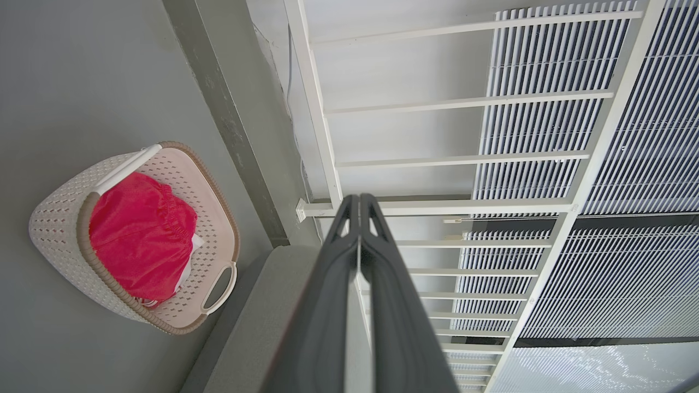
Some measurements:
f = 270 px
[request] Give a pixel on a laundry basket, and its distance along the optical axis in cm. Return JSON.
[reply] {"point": [54, 207], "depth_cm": 30.6}
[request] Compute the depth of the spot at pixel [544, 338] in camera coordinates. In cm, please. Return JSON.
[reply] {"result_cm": 141.5}
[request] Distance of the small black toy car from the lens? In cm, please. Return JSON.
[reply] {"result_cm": null}
